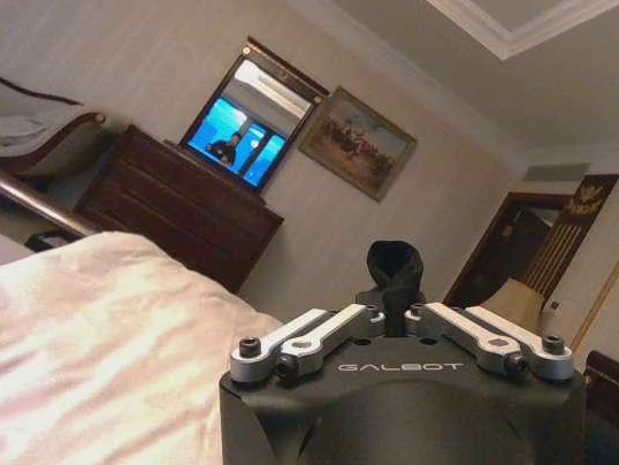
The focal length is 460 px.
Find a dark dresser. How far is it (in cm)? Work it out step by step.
Pixel: (154, 191)
Endpoints: (104, 167), (260, 255)
Apparent size = sqrt((260 - 104)**2 + (255 - 167)**2) = 179 px
Real size ~ 110.2 cm
Distance from the camera = focal length * real size / apparent size = 460 * 110.2 / 179 = 283.2 cm
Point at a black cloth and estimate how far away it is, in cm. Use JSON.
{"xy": [218, 149], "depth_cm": 336.3}
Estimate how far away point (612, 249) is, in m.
2.566
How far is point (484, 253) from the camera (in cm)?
379.6
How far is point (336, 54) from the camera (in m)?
3.563
